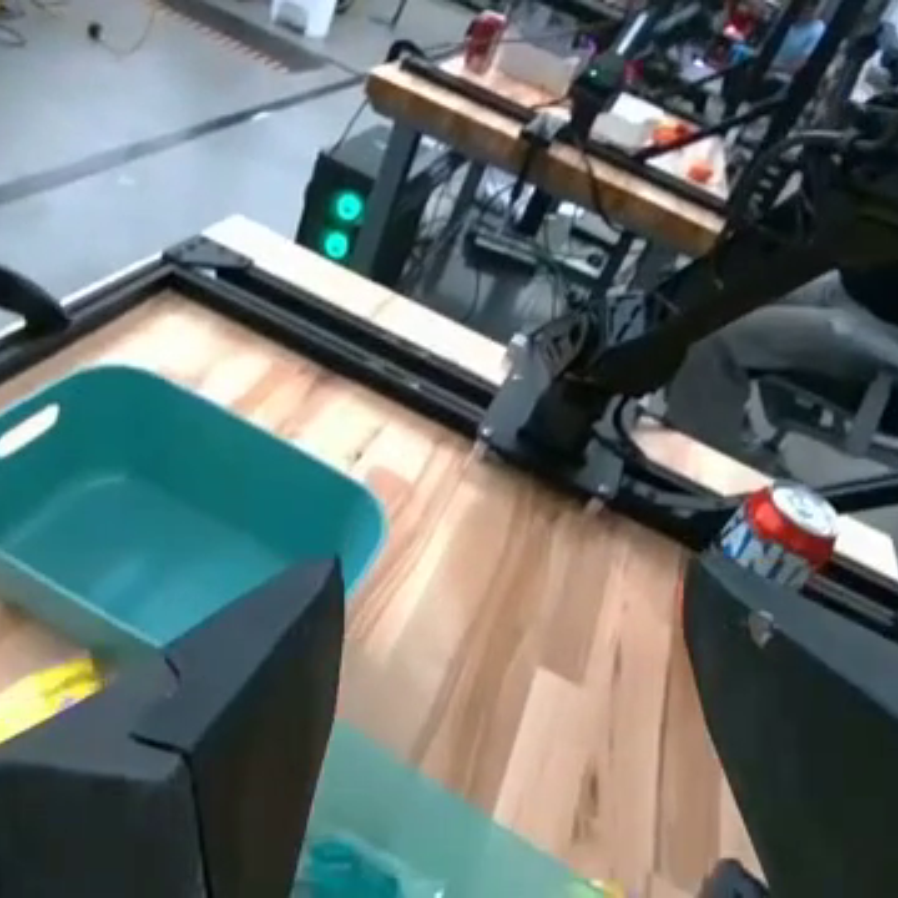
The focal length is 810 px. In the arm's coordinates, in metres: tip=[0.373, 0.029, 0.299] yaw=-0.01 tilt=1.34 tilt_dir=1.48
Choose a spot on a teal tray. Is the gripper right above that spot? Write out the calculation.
Teal tray: pixel (140, 507)
Spot straight below the gripper: below the image
Offset right in the image ≈ -0.116 m
Offset up in the image ≈ 0.318 m
Image right, in the arm's axes = (cos(yaw), sin(yaw)) = (cos(-0.01), sin(-0.01)) = (1.000, -0.010)
Image up, in the arm's axes = (-sin(yaw), cos(yaw)) = (0.010, 1.000)
Move = offset right × image right + offset up × image up = -0.116 × (1.000, -0.010) + 0.318 × (0.010, 1.000) = (-0.113, 0.319) m
Target = tip + move = (0.373, 0.029) + (-0.113, 0.319) = (0.260, 0.348) m
Distance to move = √((-0.113)² + 0.319²) = 0.338 m
Lined up (within 0.02 m)? 0.338 ≥ 0.02, so no
